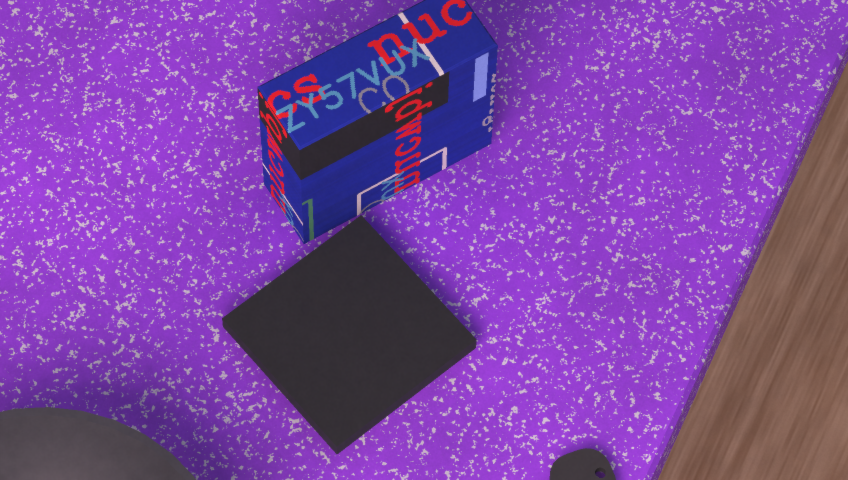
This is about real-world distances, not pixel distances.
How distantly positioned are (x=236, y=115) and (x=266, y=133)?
5.9 centimetres

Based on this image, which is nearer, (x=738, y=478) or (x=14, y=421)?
(x=14, y=421)

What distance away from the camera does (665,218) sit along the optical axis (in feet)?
3.954

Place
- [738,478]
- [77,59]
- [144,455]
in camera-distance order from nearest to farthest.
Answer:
[144,455] → [77,59] → [738,478]

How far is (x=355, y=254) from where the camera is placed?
3.900 ft

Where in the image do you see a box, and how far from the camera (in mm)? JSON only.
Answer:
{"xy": [377, 114], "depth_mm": 1142}

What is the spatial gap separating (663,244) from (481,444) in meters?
0.103

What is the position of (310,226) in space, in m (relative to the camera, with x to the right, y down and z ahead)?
(-0.041, -0.005, 1.188)

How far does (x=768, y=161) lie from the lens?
3.989 feet

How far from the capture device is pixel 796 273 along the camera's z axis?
187.7 centimetres

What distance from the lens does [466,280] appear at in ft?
3.914

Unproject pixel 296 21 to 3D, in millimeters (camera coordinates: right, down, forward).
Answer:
(-48, -82, 1239)

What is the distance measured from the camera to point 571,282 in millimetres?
1193

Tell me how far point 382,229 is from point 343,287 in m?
0.031

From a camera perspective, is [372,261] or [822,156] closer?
[372,261]

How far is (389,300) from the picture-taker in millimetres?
1181

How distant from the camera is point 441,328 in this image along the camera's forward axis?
46.32 inches
